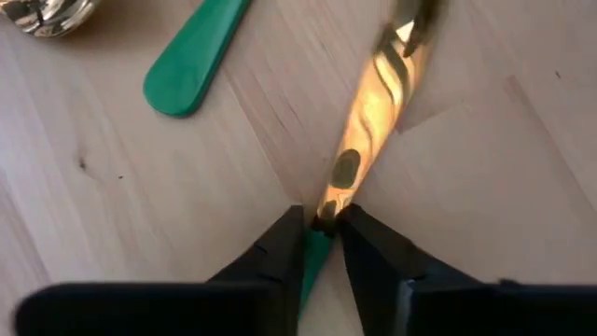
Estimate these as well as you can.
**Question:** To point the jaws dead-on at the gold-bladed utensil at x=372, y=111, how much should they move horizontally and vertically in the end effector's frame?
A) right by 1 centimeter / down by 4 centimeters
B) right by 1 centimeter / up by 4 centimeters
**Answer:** B

